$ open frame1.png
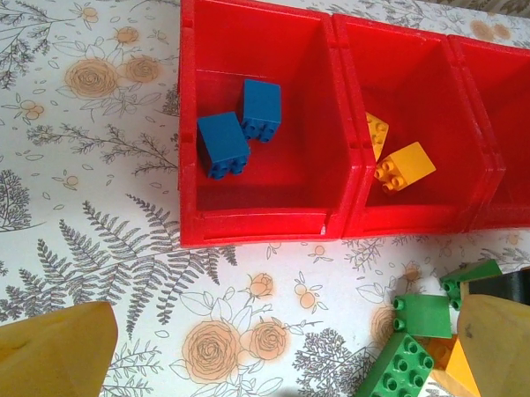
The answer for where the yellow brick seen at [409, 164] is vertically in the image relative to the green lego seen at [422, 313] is up.
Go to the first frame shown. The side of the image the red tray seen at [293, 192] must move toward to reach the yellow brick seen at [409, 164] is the right.
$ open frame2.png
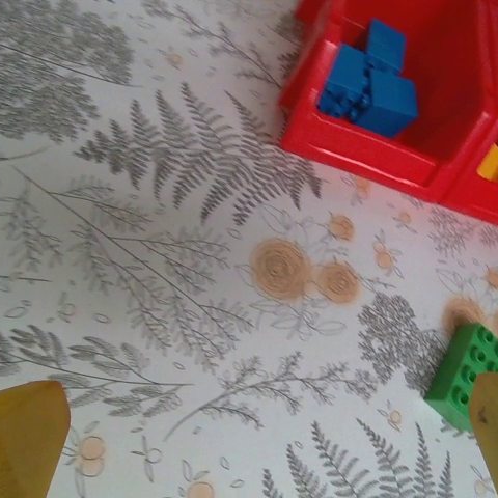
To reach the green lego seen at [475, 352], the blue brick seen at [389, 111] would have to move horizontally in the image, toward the right.
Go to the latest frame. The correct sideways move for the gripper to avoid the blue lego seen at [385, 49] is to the left.
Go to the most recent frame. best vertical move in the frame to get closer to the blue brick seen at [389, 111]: up
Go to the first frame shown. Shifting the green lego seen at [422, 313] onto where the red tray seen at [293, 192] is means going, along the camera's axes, 102 millimetres to the left, 96 millimetres up and 29 millimetres forward.
